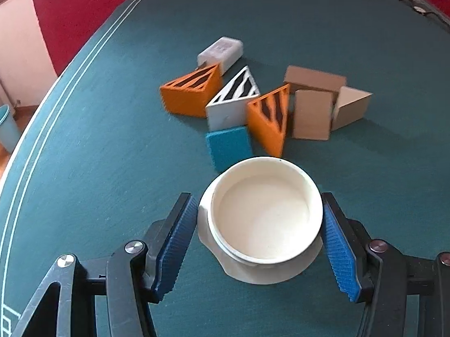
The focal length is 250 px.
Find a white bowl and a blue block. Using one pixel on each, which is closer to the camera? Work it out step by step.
White bowl: pixel (264, 215), depth ≈ 11.0 cm
Blue block: pixel (228, 146), depth ≈ 17.6 cm
Compare the depths: 11.0 < 17.6
Closer: white bowl
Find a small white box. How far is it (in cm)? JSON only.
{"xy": [226, 50], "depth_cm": 24.3}
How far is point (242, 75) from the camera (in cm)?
20.3
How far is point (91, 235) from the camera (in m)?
0.138
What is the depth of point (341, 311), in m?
0.114
